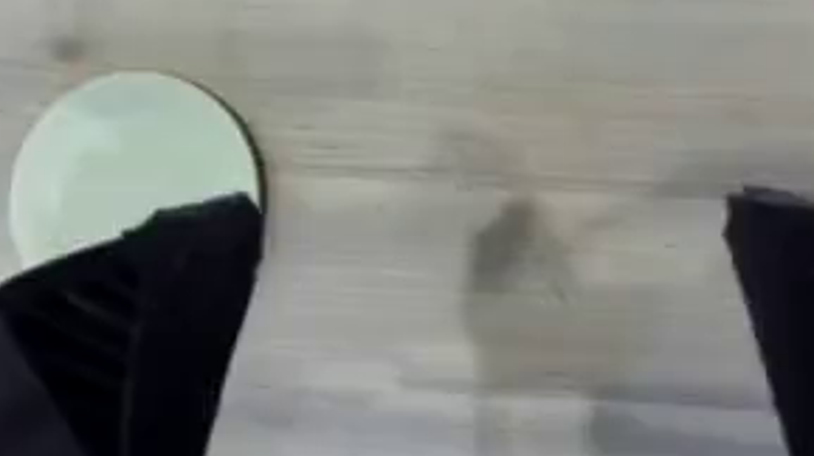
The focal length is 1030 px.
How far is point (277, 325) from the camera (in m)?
0.456
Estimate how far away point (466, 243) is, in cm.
45.0
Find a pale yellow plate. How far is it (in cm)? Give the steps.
Position in the image: (139, 147)
Edges: (12, 187), (237, 123)
Span in the image = √((237 - 12)² + (187 - 123)²) = 234 px
Physical span ≈ 10.9 cm
Distance from the camera = focal length × physical span / span in the image = 1030 × 10.9 / 234 = 48.0 cm
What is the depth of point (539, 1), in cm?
45.6
